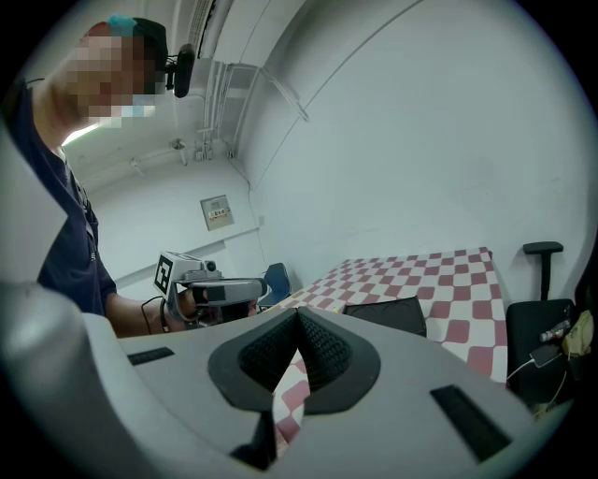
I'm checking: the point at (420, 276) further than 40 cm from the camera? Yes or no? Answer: yes
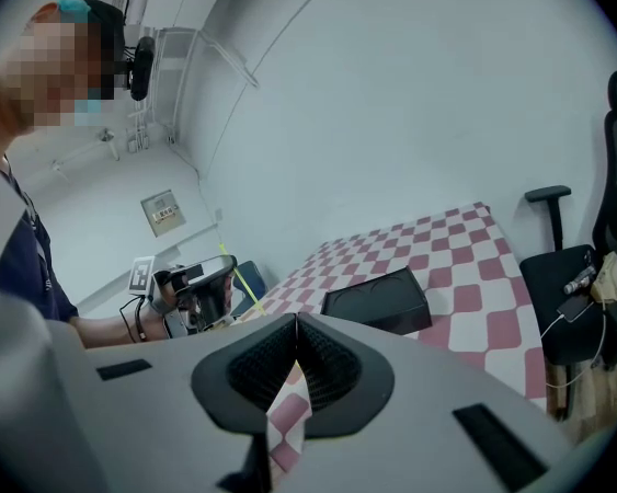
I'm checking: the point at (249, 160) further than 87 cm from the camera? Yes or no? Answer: yes
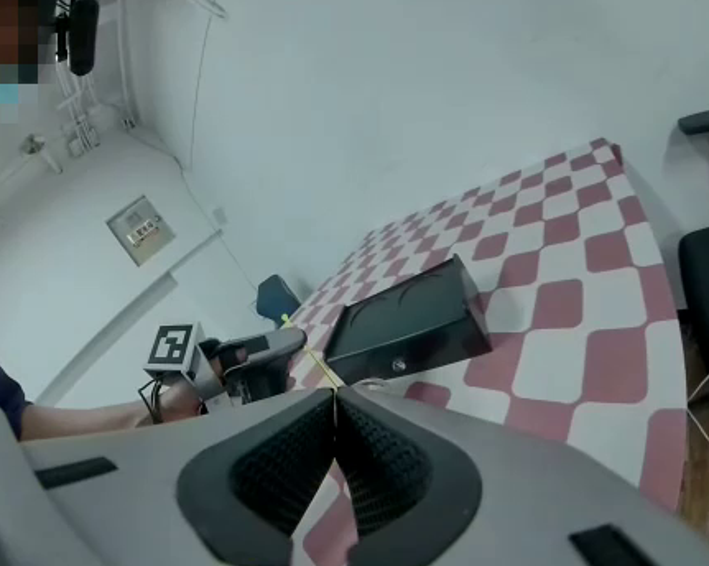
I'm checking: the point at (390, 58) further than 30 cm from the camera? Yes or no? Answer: yes
